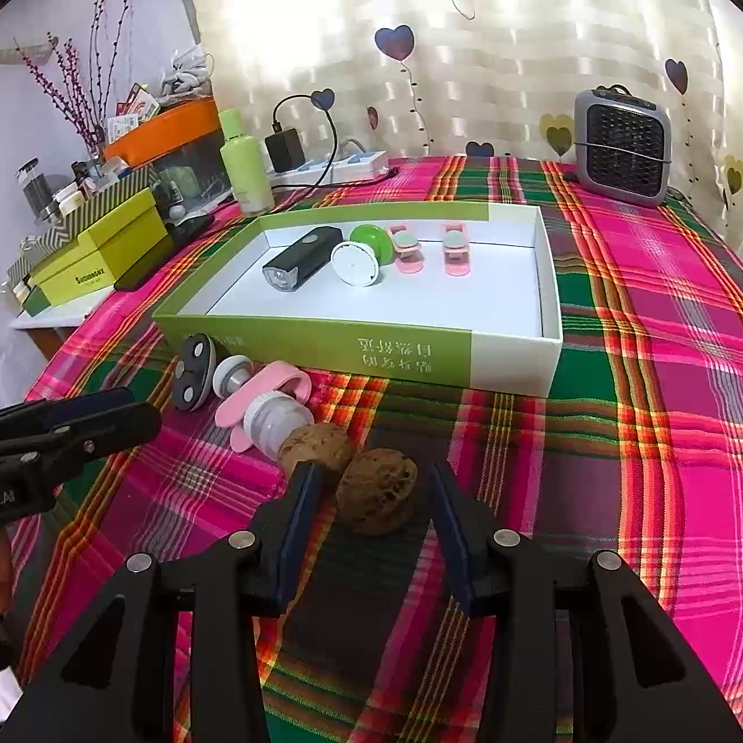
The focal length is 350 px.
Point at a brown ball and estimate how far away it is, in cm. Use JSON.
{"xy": [376, 483], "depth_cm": 11.0}
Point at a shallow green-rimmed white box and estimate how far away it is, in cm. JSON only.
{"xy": [399, 334], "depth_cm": 14.6}
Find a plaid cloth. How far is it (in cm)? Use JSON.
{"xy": [665, 336], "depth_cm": 15.1}
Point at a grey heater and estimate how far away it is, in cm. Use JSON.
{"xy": [621, 132], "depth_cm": 22.7}
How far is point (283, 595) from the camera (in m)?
0.06
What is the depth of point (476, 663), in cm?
8.3
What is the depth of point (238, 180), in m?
0.36
